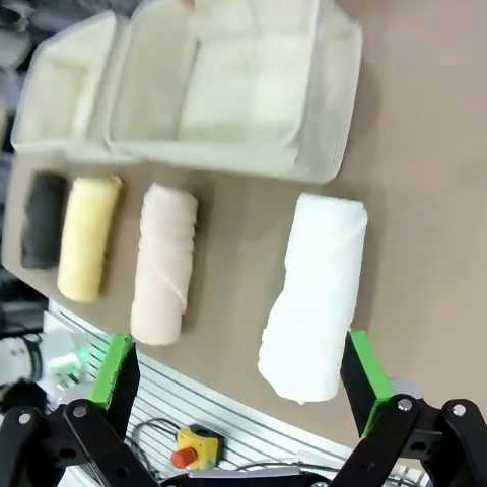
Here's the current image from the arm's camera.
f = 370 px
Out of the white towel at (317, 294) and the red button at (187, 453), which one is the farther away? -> The red button
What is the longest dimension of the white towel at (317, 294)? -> 0.213 metres
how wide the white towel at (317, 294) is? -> 0.077 metres
